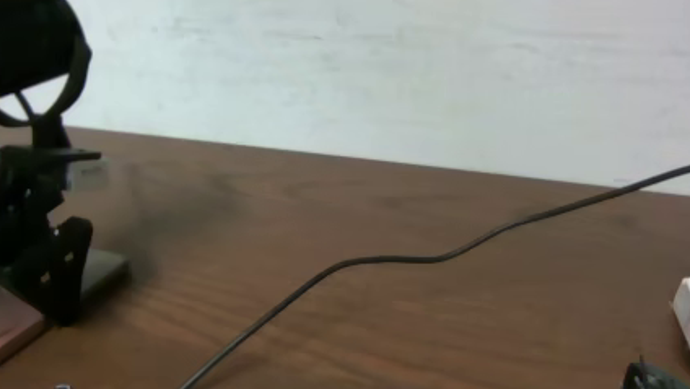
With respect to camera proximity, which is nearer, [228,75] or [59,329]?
[59,329]

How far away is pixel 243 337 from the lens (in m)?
0.350

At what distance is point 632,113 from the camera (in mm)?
542

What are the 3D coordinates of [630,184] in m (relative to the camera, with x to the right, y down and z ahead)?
(0.306, -0.010, 0.570)

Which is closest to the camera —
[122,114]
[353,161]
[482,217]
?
[482,217]

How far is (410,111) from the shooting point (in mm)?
603

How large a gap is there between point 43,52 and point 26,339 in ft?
0.622

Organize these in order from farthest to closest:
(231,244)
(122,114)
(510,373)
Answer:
(122,114), (231,244), (510,373)

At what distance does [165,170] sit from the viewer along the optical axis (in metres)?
0.607

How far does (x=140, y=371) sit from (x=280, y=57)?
1.314 feet

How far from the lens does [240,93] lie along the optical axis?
65.2cm

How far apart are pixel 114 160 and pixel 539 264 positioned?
1.604 ft

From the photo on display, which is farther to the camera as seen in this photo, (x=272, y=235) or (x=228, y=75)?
(x=228, y=75)

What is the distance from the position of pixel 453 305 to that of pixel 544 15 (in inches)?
12.20

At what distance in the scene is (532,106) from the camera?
0.566 metres

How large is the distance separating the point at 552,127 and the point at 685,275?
0.678 ft

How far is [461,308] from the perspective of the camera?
38.5 centimetres

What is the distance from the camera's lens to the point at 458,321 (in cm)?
37.2

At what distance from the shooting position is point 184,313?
37.7 centimetres

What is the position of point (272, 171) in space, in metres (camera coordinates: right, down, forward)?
(-0.083, -0.025, 0.604)

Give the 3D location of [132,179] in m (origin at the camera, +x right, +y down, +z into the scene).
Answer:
(-0.236, -0.016, 0.583)

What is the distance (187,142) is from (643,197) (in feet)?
1.751

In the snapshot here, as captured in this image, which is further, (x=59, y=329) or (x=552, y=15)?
(x=552, y=15)
